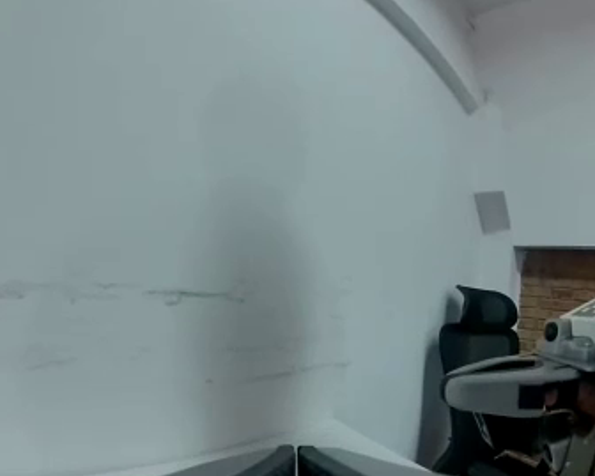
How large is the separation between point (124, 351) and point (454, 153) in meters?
1.320

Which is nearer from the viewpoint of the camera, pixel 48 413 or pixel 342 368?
pixel 48 413

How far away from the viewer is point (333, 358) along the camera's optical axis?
54.7 centimetres

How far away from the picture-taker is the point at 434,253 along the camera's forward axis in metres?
0.879

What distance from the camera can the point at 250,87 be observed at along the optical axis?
1.671 ft

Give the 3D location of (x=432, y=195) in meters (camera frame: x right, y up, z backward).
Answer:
(0.469, 0.166, -0.913)

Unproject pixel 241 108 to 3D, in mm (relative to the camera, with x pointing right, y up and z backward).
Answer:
(-99, 241, -492)

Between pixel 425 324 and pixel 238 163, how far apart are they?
2.462ft

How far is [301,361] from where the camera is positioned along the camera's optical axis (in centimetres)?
49.3

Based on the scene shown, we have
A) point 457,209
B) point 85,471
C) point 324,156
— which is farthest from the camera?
point 457,209

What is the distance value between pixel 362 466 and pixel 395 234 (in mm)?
716

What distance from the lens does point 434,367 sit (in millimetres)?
841

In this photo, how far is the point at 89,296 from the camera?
30.2cm

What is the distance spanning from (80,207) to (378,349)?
69.5 centimetres

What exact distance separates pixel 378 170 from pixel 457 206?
0.559 meters

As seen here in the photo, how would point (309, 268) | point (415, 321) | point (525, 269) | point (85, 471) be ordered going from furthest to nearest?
point (525, 269) > point (415, 321) > point (309, 268) > point (85, 471)

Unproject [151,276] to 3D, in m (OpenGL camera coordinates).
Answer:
(-0.213, -0.048, -0.359)

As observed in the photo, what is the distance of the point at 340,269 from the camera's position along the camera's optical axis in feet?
1.935

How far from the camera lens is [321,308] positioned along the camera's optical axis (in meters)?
0.542

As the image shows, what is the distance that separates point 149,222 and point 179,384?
9.99 inches

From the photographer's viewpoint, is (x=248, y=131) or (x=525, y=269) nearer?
(x=248, y=131)

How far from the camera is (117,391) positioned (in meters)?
0.293

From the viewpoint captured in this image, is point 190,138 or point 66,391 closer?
point 66,391
